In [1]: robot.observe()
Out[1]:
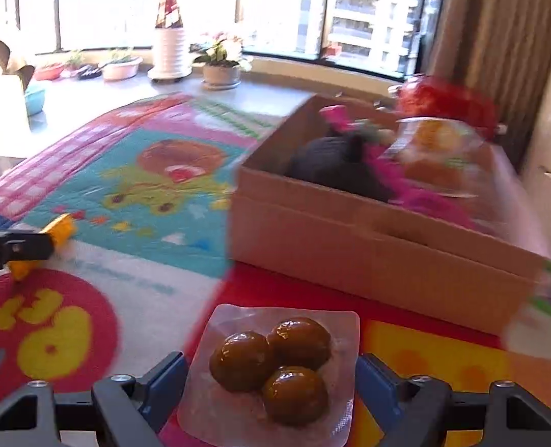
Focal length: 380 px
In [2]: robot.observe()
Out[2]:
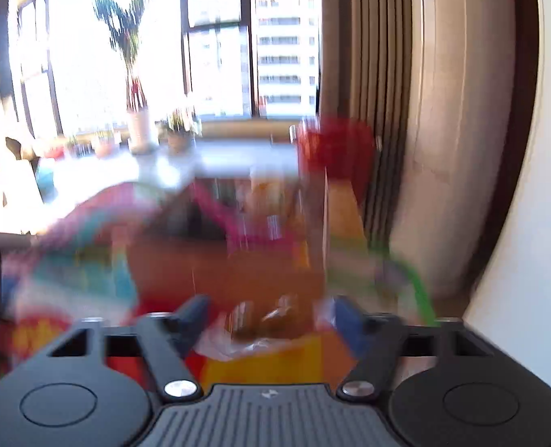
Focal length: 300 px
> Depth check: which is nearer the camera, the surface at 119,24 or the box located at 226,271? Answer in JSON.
{"result": "box located at 226,271"}
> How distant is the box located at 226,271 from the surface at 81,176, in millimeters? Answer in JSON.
{"result_mm": 2596}
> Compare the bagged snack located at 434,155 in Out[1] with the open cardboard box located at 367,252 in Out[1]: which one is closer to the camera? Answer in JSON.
{"result": "open cardboard box"}
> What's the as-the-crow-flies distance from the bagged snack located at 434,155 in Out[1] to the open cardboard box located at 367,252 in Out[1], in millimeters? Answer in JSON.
{"result_mm": 117}
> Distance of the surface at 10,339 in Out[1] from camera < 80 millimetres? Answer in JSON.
{"result": false}
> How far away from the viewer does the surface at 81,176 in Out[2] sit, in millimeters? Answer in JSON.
{"result_mm": 2211}
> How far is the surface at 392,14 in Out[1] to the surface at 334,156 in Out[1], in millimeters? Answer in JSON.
{"result_mm": 2690}
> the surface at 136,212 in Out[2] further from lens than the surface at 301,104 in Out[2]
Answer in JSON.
{"result": false}
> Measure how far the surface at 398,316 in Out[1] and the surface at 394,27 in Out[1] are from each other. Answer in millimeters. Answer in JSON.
{"result_mm": 2737}
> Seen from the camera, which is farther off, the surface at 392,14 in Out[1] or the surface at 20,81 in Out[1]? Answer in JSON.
{"result": "surface at 392,14 in Out[1]"}
